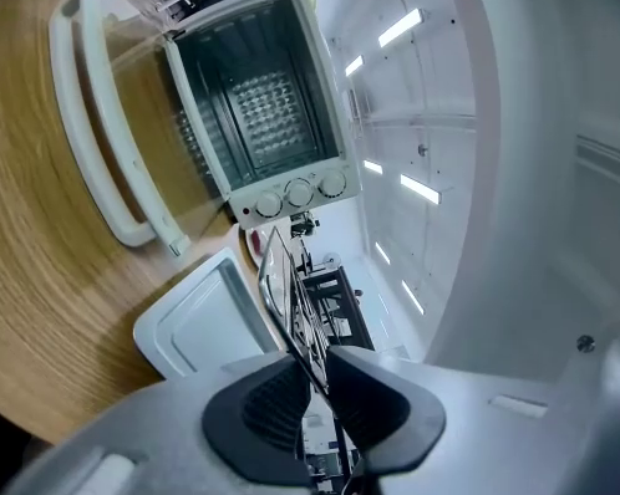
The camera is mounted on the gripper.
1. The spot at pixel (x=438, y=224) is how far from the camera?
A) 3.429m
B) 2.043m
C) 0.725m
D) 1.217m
A
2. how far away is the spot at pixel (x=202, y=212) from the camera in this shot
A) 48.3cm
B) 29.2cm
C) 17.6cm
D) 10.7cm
B
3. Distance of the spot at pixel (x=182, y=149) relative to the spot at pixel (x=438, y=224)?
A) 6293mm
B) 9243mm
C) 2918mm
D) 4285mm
D
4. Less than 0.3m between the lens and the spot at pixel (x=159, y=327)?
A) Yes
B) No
A
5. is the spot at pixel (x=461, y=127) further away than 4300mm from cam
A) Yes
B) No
B
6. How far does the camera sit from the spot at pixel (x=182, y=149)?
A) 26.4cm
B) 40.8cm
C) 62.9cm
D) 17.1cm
A
